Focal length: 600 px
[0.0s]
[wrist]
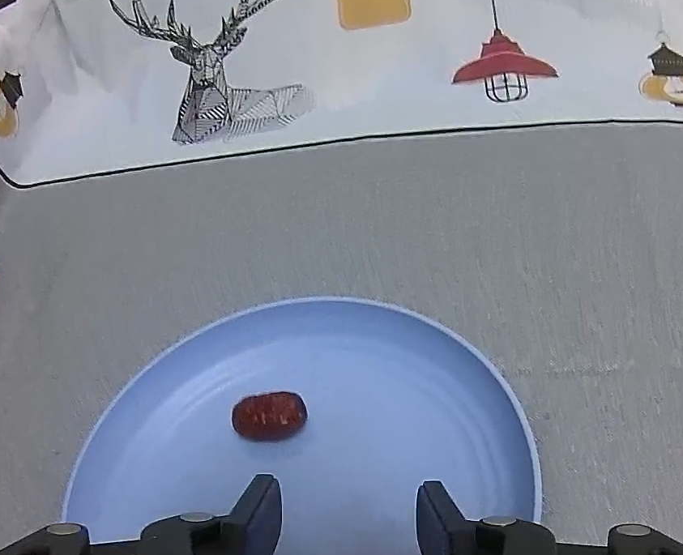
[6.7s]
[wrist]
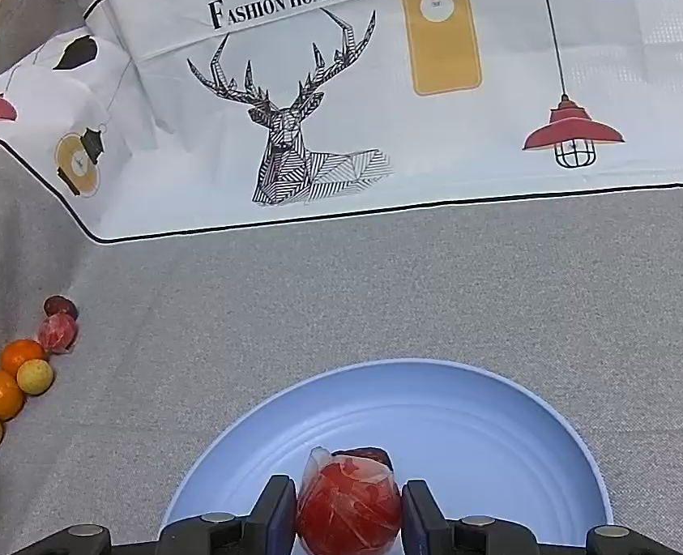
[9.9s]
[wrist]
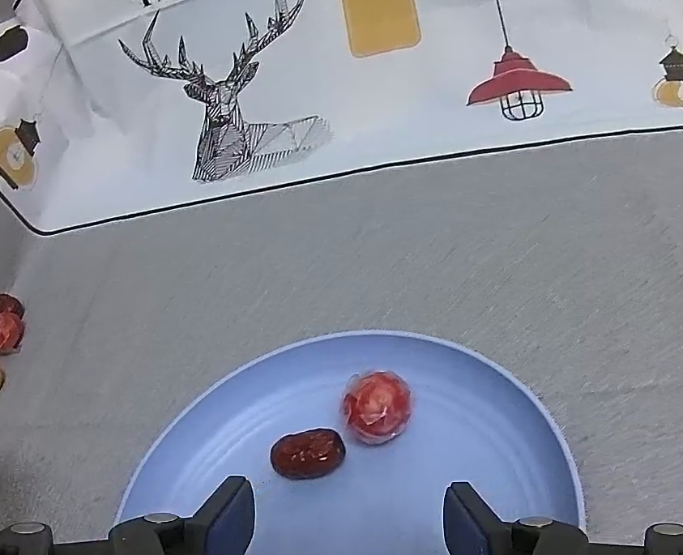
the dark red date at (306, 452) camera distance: 256 mm
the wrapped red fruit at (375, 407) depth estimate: 251 mm
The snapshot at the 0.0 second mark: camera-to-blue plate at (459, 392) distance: 254 mm
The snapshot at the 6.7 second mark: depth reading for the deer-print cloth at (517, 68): 481 mm
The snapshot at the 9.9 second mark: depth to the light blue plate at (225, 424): 287 mm
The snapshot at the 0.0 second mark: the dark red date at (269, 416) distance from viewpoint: 256 mm
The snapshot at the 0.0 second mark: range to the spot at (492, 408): 240 mm
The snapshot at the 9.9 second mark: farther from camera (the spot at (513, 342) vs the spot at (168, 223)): the spot at (168, 223)
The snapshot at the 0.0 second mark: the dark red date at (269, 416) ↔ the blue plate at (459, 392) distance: 83 mm
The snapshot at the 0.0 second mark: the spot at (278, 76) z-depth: 497 mm
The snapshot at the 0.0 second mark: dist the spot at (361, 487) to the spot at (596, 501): 97 mm
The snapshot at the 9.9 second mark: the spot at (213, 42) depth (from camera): 530 mm
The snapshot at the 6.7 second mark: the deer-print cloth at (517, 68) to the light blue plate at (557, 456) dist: 352 mm
